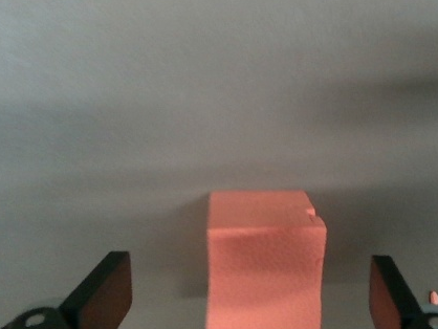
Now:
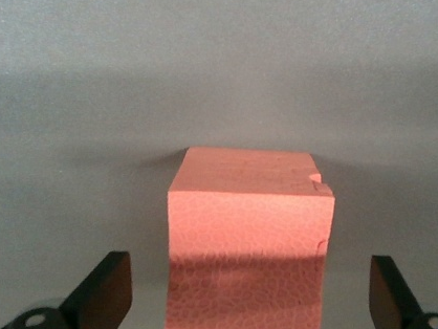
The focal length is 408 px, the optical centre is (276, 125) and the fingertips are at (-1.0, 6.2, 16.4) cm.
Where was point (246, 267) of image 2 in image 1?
[265, 281]
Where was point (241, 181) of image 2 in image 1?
[257, 218]
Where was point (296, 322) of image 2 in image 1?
[302, 321]
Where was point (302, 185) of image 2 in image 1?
[302, 218]
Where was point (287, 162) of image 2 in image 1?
[288, 200]
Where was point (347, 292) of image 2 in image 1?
[339, 299]
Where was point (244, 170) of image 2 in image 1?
[257, 208]
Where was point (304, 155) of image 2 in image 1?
[300, 193]
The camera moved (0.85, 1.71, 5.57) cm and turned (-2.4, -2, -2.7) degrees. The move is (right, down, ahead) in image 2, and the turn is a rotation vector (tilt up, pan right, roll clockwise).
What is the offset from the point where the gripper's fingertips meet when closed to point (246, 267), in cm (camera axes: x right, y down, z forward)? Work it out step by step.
Same point in image 1: (265, 281)
Lens distortion: small
Without the rotation = (265, 281) rotated by (2.4, 2, 2.7) degrees = (272, 261)
Disparity in x = 272 − 246 = 26 px
Pixels from centre = 272 − 276 = -4 px
Depth = (focal length × move right − pixels from centre × move ahead) / disparity = (408 × 0.85 − (-4) × 5.57) / 26 = (346.8 − (-22.28)) / 26 = 369.08 / 26 = 14.2 cm
Right of the camera = (x − centre x) × depth / focal length = (246 − 276) × 14.2 / 408 = -1.0 cm
Down from the camera = (y − centre y) × depth / focal length = (267 − 125) × 14.2 / 408 = 4.9 cm
Offset = (right, down, depth) − fingertips = (-1.0, 4.9, 14.2) − (-1.0, 6.2, 16.4) = (0.0, -1.3, -2.2) cm
Would closing now pinch that exact spot? maybe
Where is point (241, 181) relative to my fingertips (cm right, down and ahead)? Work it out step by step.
Same point in image 1: (257, 218)
Lens distortion: small
Without the rotation = (257, 218) rotated by (2.4, 2, 2.7) degrees = (267, 199)
Disparity in x = 267 − 241 = 26 px
Pixels from centre = 267 − 276 = -9 px
Depth = (focal length × move right − pixels from centre × move ahead) / disparity = (408 × 0.85 − (-9) × 5.57) / 26 = (346.8 − (-50.13)) / 26 = 396.93 / 26 = 15.3 cm
Right of the camera = (x − centre x) × depth / focal length = (241 − 276) × 15.3 / 408 = -1.3 cm
Down from the camera = (y − centre y) × depth / focal length = (181 − 125) × 15.3 / 408 = 2.1 cm
Offset = (right, down, depth) − fingertips = (-1.3, 2.1, 15.3) − (-1.0, 6.2, 16.4) = (-0.3, -4.1, -1.1) cm
Would closing now pinch that exact spot? no
